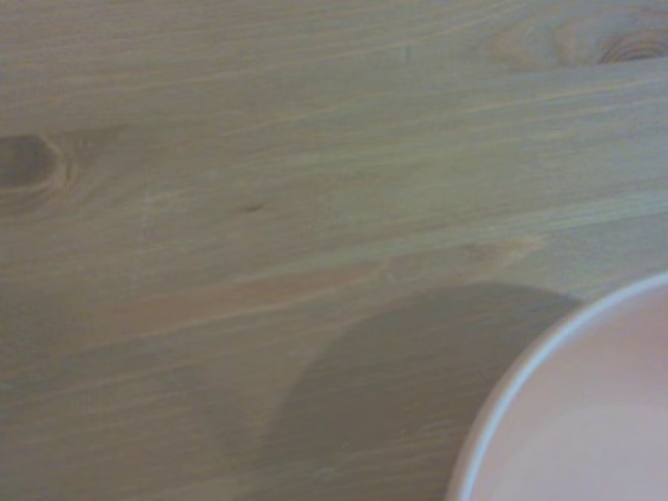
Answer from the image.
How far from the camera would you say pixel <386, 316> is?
It's 16.9 centimetres away.
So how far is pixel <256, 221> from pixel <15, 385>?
~7.0 centimetres
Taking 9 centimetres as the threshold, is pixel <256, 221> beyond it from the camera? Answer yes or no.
Yes
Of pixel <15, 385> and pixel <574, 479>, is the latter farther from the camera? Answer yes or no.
Yes
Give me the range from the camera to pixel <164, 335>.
Approximately 16.1 centimetres.
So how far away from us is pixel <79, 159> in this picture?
It's about 16.7 centimetres away.
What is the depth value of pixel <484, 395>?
Depth: 16.9 centimetres.
